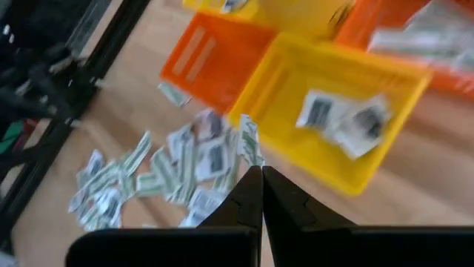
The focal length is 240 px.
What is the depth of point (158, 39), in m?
0.477
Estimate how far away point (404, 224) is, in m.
0.206
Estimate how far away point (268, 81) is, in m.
0.280
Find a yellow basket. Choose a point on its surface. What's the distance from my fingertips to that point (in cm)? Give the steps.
Where the fingertips would meet: at (264, 175), depth: about 10.9 cm
Yellow basket: at (301, 66), depth: about 28.5 cm
Ahead = object depth - fingertip depth = 28.5 - 10.9 = 17.6 cm
Right of the fingertips: about 6.2 cm
Down from the fingertips: about -9.8 cm
Total distance = sqrt(ahead^2 + right^2 + down^2) = sqrt(17.6^2 + 6.2^2 + (-9.8)^2) = 21.1 cm
